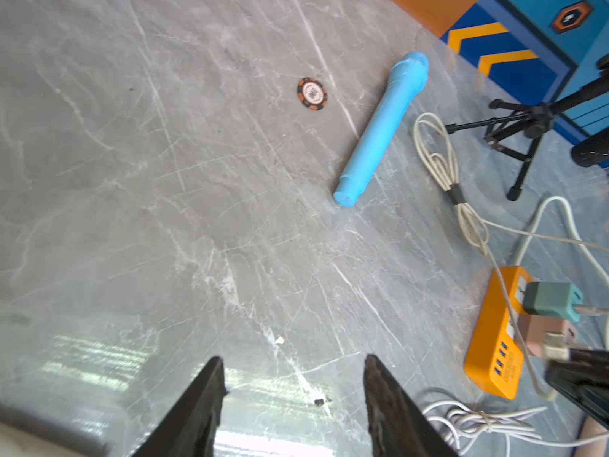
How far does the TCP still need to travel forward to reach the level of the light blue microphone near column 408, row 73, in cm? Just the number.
31.2
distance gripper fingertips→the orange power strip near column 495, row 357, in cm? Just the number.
32.8
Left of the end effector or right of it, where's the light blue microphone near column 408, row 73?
right
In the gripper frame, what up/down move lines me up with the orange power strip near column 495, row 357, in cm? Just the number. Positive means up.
-18.0
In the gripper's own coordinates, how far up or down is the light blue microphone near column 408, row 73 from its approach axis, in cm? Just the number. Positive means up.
10.1
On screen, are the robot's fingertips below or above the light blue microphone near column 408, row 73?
below
